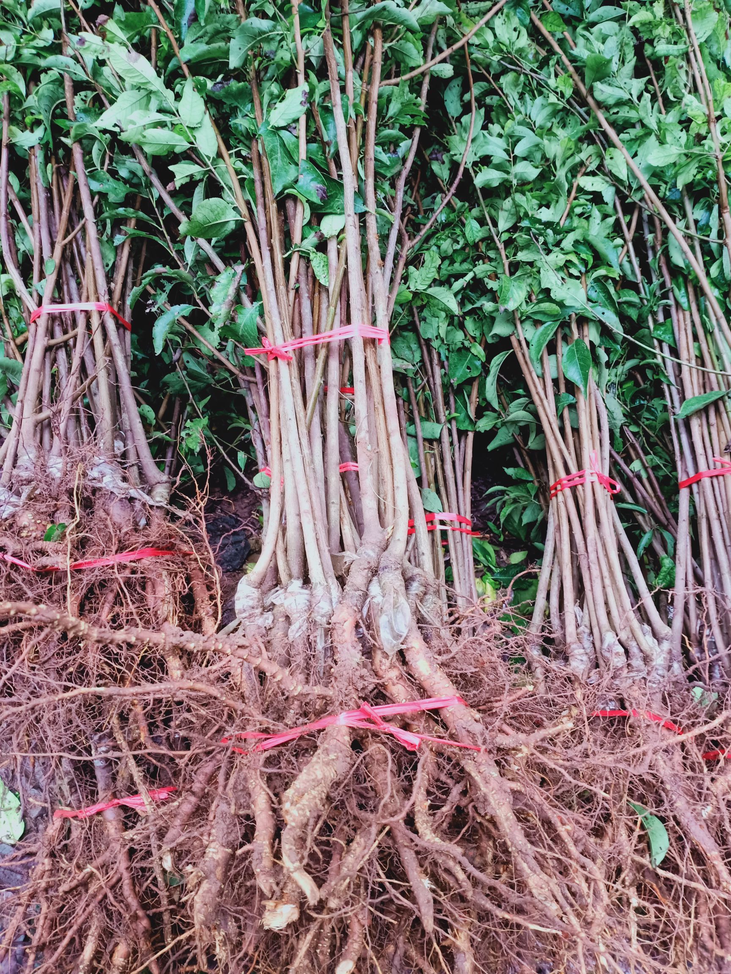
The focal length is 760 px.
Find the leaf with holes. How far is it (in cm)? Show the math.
Position in the image: (653, 834)
Opposite edges: (636, 802), (662, 860)
Apparent size = √((662 − 636)² + (860 − 802)²) = 64 px
Actual size ≈ 5.5 cm
Distance = focal length × actual size / apparent size = 760 × 5.5 / 64 = 65.3 cm
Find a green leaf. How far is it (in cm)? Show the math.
Position in the image: (156, 140)
Opposite edges: (121, 135), (189, 145)
Apparent size = √((189 − 121)² + (145 − 135)²) = 69 px
Actual size ≈ 7.0 cm
Distance = focal length × actual size / apparent size = 760 × 7.0 / 69 = 77.1 cm
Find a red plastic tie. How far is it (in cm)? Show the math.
Position in the image: (361, 722)
Opposite edges: (221, 741), (465, 704)
Apparent size = √((465 − 221)² + (741 − 704)²) = 247 px
Actual size ≈ 19.3 cm
Distance = focal length × actual size / apparent size = 760 × 19.3 / 247 = 59.4 cm
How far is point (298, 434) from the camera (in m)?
0.736
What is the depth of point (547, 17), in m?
0.958
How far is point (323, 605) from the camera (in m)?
0.675
